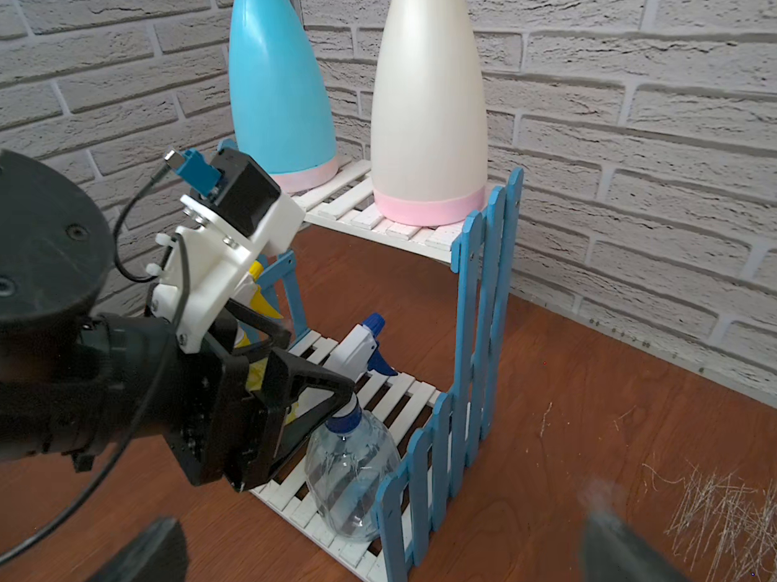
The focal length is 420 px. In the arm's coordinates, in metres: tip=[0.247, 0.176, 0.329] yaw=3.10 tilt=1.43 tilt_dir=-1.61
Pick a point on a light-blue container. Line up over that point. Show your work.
Light-blue container: at (281, 111)
Spot straight below the gripper: below the image
Error right in the image: about -0.084 m
Error up in the image: about 0.301 m
Image right, in the arm's axes = (cos(yaw), sin(yaw)) = (cos(3.10), sin(3.10)) = (-0.999, 0.042)
Image up, in the arm's axes = (-sin(yaw), cos(yaw)) = (-0.042, -0.999)
Move = error right * image right + error up * image up = -0.084 * (-0.999, 0.042) + 0.301 * (-0.042, -0.999) = (0.071, -0.304) m
New position = tip + move = (0.247, 0.176) + (0.071, -0.304) = (0.318, -0.128) m
Length of the move = sqrt(0.071^2 + (-0.304)^2) = 0.312 m
Lined up to begin with (within 0.02 m)? 0.312 >= 0.02, so no
